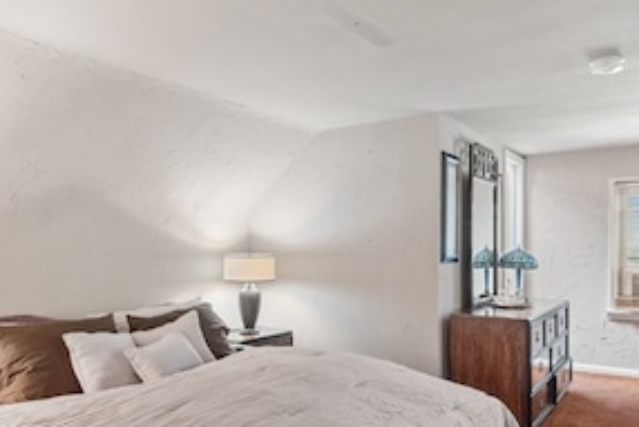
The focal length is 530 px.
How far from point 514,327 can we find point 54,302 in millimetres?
3075

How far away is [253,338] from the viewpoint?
13.2 ft

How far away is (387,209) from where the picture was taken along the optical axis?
13.7 feet

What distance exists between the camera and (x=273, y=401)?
2183 mm

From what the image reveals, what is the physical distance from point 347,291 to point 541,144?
8.33 ft

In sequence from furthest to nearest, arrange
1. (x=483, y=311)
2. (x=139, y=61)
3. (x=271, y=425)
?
(x=483, y=311), (x=139, y=61), (x=271, y=425)

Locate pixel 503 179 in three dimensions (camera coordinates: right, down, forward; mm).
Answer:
(1808, -301, 5422)

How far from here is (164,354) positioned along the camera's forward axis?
109 inches

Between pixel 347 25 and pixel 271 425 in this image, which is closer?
pixel 271 425

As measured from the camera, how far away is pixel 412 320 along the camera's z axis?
3996mm

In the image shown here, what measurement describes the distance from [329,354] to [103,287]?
1707 mm

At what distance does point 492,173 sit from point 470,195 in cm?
68

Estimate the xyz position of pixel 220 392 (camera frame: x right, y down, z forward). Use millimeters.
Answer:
(-454, 812, 2305)

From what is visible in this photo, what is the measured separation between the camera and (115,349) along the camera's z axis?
8.76 feet

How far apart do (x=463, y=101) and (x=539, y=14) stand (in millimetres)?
1338

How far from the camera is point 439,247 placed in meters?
3.97

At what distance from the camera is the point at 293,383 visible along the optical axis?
244 centimetres

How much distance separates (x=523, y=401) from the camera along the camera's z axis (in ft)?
11.8

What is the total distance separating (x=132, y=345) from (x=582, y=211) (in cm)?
471

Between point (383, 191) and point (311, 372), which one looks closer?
point (311, 372)

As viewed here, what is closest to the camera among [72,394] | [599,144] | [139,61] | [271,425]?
[271,425]

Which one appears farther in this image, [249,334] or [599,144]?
[599,144]

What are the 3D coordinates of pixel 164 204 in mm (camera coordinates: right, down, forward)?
(-1183, -48, 3946)
